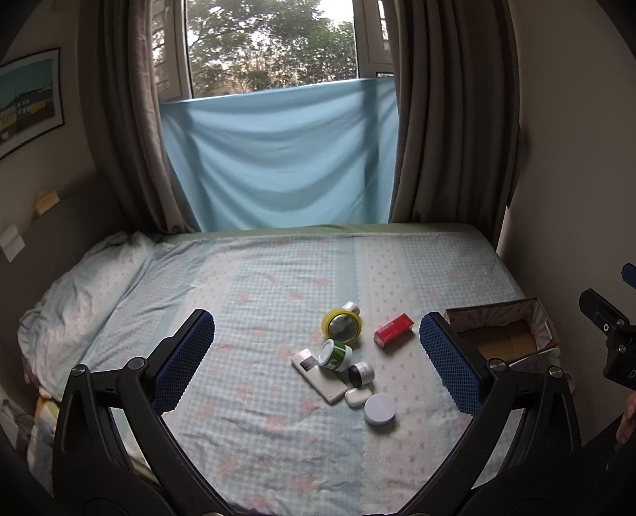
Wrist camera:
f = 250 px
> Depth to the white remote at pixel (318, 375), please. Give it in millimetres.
Its depth is about 519 millimetres.
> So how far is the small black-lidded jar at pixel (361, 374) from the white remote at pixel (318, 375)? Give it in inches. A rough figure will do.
I'd say 4 inches.
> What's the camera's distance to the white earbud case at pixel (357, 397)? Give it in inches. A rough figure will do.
About 18 inches.
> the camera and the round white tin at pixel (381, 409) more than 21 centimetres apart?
Yes
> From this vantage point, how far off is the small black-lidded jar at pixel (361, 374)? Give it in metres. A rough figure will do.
0.48 metres, roughly.
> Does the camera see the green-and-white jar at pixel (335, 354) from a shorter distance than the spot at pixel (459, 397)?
No
